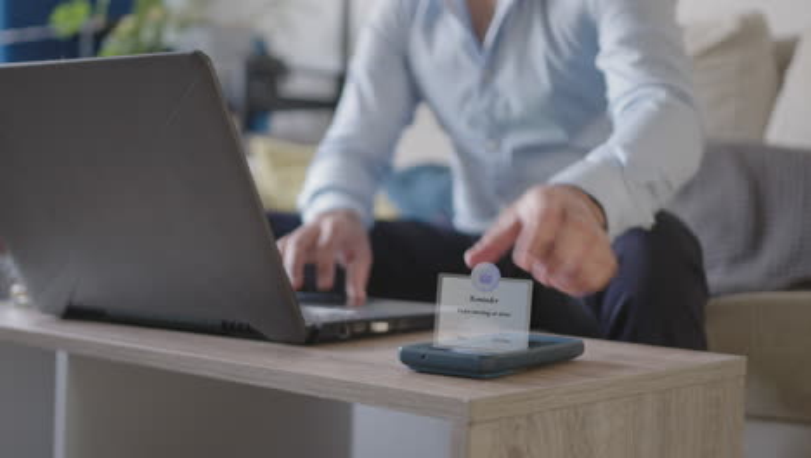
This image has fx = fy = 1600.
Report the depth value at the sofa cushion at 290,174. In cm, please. About 342.0 cm.
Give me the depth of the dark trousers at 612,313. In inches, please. 72.2 in from the camera.
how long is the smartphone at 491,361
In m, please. Best guess, 0.151 m.
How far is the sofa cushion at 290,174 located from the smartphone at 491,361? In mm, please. Close to 2143 mm.
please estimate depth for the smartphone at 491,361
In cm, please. 131.2 cm from the camera.
